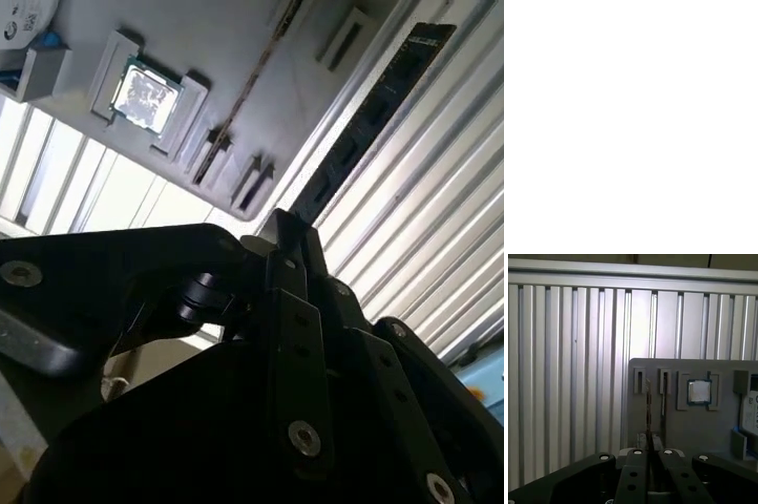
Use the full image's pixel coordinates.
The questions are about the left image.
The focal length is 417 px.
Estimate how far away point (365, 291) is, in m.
0.354
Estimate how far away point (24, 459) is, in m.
0.061
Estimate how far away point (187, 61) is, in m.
0.259
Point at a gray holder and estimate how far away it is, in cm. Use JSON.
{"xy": [223, 53], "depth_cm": 25.7}
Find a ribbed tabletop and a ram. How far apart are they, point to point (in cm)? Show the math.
Ribbed tabletop: at (485, 189), depth ~ 30.8 cm
Ram: at (375, 110), depth ~ 13.7 cm
Difference across the image ~ 12.4 cm
Depth difference = 30.8 - 13.7 = 17.1 cm
Straight-line distance = sqrt(difference across the image**2 + depth difference**2) = sqrt(12.4**2 + 17.1**2) = 21.1 cm
